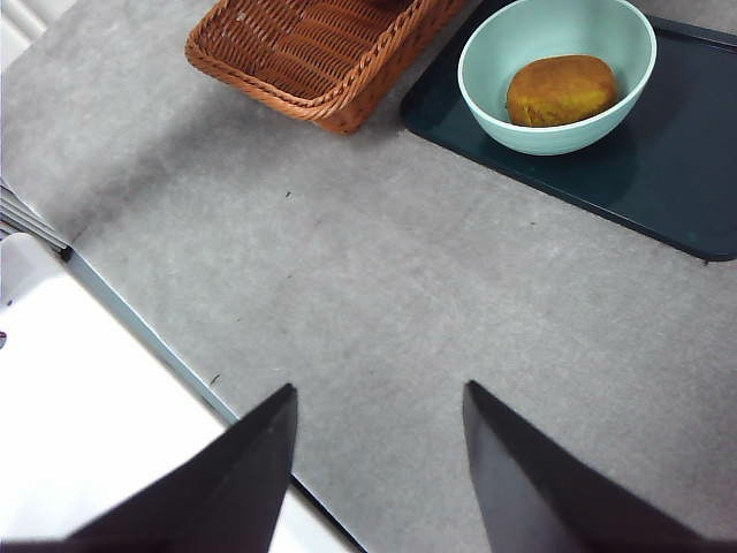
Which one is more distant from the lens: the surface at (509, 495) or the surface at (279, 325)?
surface at (279, 325)

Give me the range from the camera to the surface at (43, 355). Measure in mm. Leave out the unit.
435

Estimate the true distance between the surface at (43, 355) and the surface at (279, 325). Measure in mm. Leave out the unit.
217

